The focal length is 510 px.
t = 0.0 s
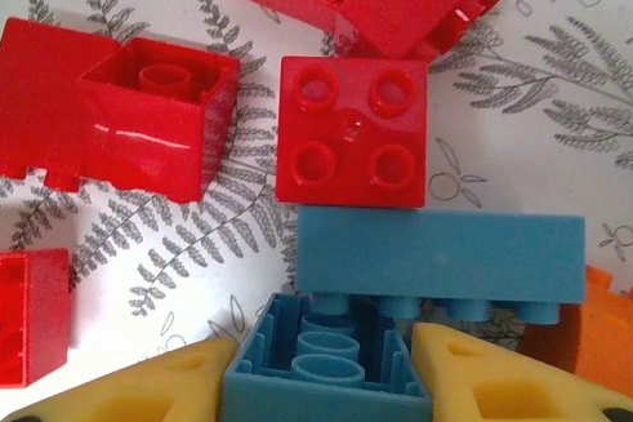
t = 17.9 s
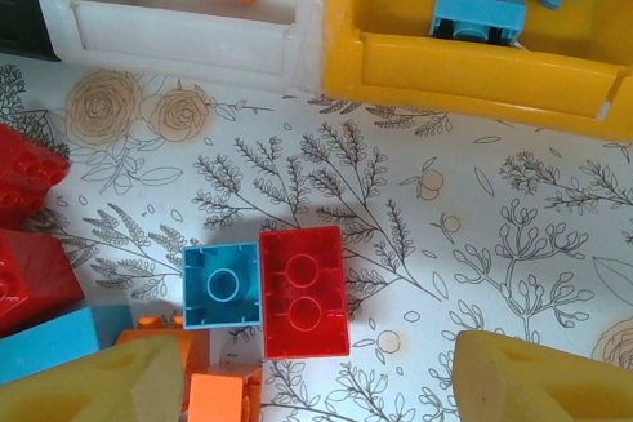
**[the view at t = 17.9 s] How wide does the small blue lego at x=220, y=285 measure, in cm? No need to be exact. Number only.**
3

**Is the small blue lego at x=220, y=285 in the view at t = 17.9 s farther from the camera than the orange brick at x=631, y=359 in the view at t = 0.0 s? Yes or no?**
yes

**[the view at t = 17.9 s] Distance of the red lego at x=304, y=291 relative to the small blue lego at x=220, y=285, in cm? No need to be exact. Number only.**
3

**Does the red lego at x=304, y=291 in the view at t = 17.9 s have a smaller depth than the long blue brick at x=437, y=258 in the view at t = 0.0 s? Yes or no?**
no

